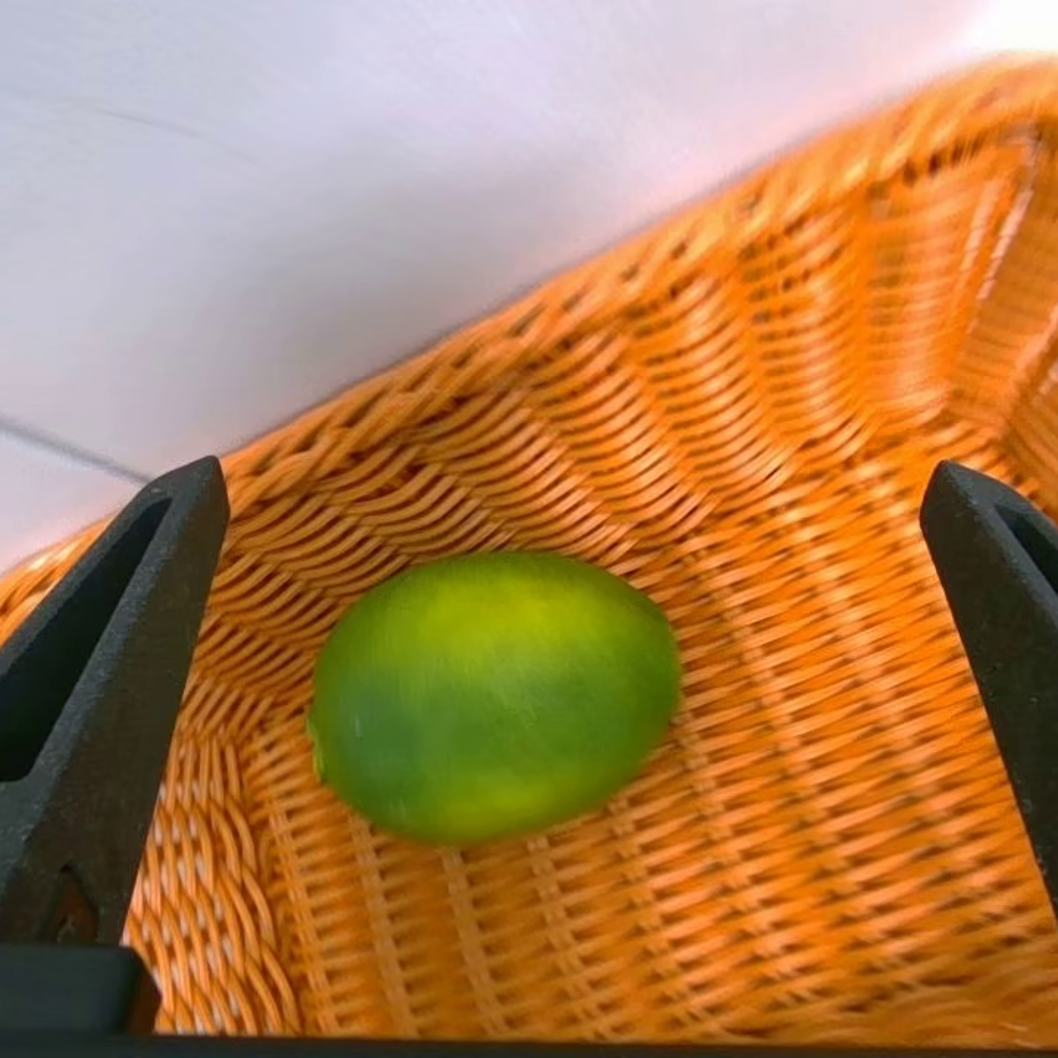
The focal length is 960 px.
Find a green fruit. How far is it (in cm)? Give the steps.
Location: (497, 666)
Edge pixels: (309, 728), (679, 661)
Size in pixels = sqrt((679 - 309)**2 + (728 - 661)**2) = 376 px
Actual size ~ 8.6 cm
Distance = focal length * actual size / size in pixels = 960 * 8.6 / 376 = 22.0 cm
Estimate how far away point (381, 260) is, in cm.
18.3
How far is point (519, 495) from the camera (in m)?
0.236
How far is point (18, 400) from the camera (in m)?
0.182
